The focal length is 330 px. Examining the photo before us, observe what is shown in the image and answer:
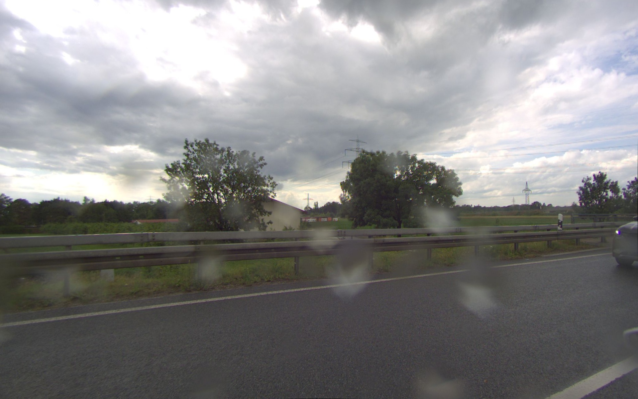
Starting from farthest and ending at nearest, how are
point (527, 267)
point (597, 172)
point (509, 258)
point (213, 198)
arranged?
point (597, 172)
point (213, 198)
point (509, 258)
point (527, 267)

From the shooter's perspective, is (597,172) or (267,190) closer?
(267,190)

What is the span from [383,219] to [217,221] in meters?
15.5

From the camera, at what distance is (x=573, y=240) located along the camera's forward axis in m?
12.8

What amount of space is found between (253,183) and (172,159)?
23.0 ft

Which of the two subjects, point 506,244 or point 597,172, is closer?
point 506,244

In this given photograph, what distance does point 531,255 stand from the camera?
385 inches

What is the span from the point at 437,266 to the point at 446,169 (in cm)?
3089

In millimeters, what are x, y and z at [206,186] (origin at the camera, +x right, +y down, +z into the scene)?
(-9068, -1211, 25916)

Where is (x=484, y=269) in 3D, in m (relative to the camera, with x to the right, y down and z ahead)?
(3.70, 1.48, 7.44)

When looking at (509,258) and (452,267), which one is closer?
(452,267)

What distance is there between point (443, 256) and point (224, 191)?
2148 cm

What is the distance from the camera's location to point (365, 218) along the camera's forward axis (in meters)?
33.3

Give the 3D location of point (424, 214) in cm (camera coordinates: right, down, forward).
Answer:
(1188, 138, 3757)

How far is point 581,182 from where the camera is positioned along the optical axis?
54508 millimetres

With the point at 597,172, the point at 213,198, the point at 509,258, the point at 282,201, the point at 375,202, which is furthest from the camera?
the point at 282,201

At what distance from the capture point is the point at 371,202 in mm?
34045

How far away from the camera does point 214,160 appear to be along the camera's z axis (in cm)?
2584

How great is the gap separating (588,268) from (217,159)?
88.0ft

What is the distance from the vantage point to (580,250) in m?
10.9

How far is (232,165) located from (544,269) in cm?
2303

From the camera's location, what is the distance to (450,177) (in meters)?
33.7

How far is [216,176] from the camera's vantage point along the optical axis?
2541 cm
